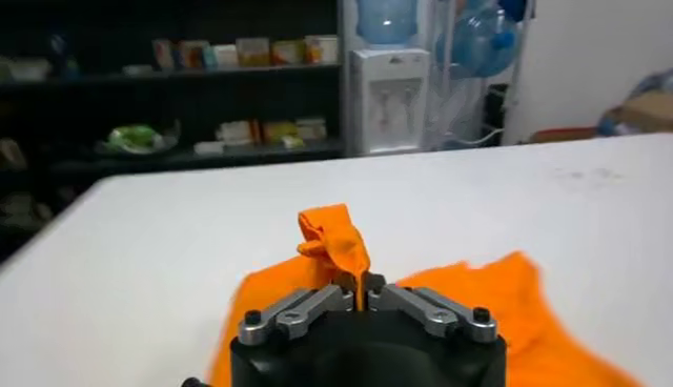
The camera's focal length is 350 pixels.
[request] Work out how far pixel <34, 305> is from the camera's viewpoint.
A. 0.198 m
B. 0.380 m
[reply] B. 0.380 m
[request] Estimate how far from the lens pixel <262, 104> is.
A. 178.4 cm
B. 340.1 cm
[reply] A. 178.4 cm
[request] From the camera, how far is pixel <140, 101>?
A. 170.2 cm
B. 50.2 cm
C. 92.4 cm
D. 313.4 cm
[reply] A. 170.2 cm
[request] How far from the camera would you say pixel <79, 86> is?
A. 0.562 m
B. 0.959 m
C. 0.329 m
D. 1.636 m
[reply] D. 1.636 m
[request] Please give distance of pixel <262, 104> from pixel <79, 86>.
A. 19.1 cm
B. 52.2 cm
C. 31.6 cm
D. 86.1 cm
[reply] D. 86.1 cm
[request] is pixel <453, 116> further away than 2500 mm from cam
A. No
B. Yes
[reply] A. No
